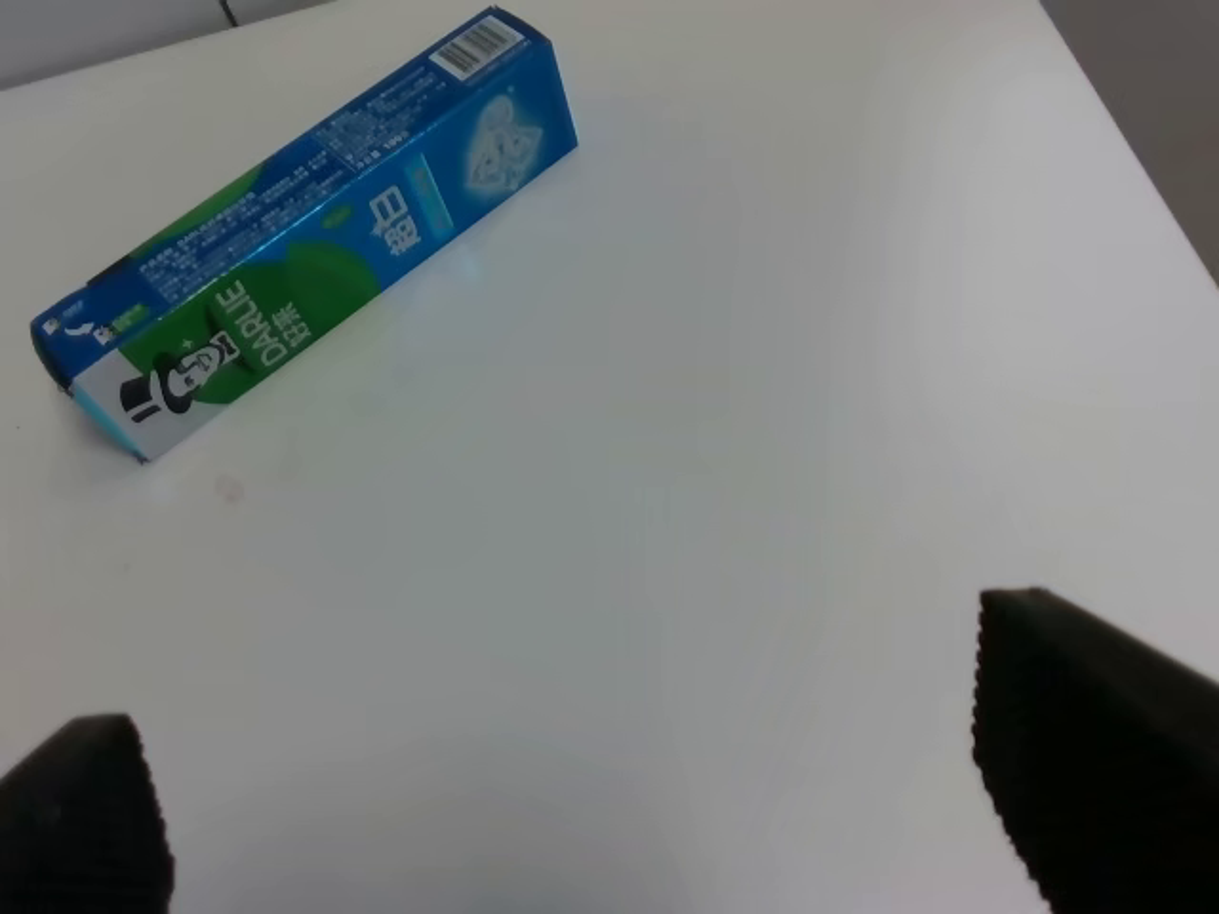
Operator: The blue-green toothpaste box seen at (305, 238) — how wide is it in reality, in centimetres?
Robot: 7
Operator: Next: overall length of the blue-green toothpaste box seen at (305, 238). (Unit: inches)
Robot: 10
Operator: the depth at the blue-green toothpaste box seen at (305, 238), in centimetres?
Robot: 47
